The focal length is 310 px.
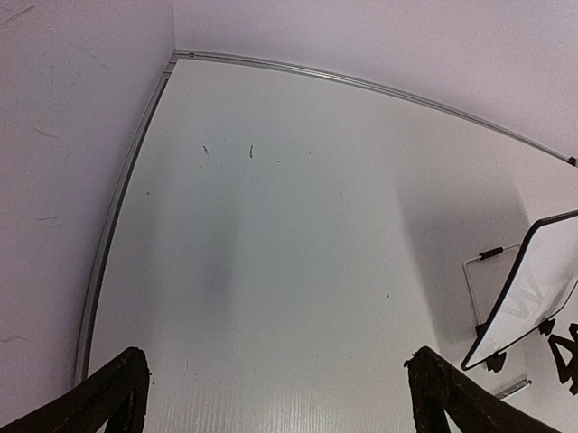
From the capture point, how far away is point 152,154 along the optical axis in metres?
0.389

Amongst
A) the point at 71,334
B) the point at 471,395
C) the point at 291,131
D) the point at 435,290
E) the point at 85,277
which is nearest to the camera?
the point at 471,395

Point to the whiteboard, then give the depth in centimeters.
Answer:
[537, 284], 26.6 centimeters

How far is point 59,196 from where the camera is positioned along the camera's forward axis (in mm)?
239

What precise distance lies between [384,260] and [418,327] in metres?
0.100

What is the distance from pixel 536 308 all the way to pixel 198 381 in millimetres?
432

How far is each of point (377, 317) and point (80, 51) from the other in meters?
0.432

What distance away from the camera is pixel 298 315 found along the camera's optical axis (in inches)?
12.98

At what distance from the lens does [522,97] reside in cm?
52.2

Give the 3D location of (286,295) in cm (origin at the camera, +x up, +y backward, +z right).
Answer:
(-9.5, -33.8, 0.6)

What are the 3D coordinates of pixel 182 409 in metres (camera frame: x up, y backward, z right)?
(-0.206, -0.263, -0.102)

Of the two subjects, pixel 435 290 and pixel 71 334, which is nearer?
pixel 71 334

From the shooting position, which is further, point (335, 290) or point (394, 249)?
point (394, 249)

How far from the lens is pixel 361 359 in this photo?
0.317 meters

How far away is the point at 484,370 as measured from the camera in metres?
0.328

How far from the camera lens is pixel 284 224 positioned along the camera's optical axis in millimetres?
377

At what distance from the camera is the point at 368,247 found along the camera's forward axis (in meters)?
0.382

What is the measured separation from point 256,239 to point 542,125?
0.788 metres
